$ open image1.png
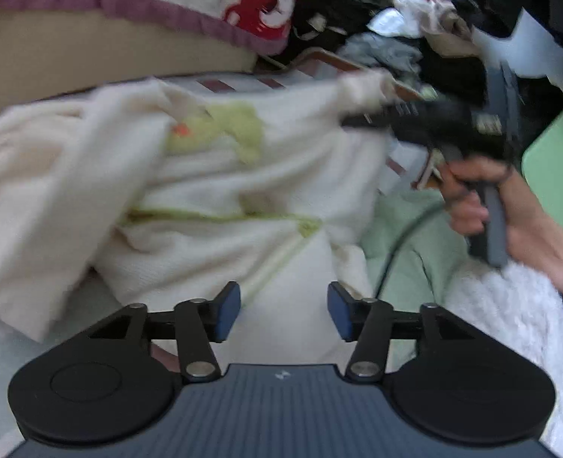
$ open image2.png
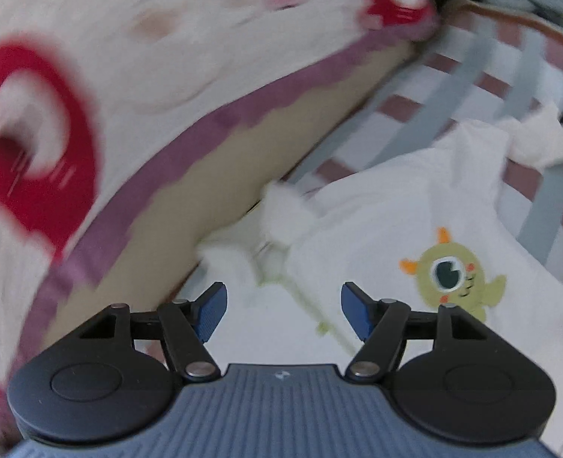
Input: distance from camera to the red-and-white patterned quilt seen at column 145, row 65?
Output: Roughly 25.2 cm
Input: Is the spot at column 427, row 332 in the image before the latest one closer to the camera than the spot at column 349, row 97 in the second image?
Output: Yes
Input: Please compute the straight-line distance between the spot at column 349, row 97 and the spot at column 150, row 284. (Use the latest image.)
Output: Roughly 48.9 cm
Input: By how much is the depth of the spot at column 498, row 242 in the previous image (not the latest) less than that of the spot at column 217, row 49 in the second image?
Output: 10.4 cm
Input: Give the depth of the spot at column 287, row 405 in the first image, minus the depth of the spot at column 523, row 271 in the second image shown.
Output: -23.2 cm
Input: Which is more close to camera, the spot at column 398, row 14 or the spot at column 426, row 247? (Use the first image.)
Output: The spot at column 426, row 247
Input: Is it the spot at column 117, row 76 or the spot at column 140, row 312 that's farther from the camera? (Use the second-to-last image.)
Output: The spot at column 117, row 76
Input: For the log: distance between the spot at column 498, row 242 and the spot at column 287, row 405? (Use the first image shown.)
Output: Roughly 22.1 cm
